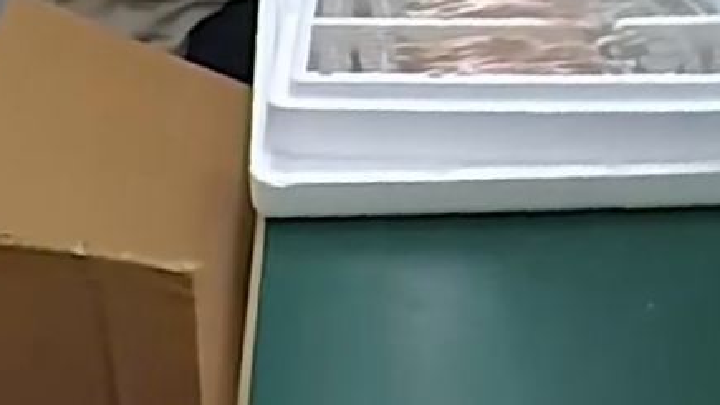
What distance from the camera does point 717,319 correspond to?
0.58 metres

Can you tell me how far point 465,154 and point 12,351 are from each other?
0.704 feet

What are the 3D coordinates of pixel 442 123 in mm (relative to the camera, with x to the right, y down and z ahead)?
(37, -36, 561)

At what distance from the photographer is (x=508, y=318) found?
58.5 cm

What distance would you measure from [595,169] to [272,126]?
0.477 feet

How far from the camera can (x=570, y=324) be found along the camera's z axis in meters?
0.58

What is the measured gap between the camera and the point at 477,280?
579mm

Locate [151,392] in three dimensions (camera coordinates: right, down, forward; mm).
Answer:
(-85, 78, 509)

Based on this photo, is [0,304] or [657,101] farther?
[657,101]

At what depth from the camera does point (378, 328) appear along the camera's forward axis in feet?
1.92

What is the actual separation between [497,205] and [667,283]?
86mm

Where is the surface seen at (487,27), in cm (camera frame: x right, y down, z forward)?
(6.1, -8.4, 60.2)

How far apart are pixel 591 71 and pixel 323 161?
0.417ft

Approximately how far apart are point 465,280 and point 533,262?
0.03m

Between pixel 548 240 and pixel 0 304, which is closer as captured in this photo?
pixel 0 304

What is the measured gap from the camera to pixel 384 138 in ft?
1.86

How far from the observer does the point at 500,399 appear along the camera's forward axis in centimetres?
59.9

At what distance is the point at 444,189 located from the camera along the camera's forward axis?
1.826 ft

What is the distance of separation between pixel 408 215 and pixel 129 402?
0.15 metres

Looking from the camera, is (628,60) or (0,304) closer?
(0,304)

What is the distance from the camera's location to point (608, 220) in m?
0.57
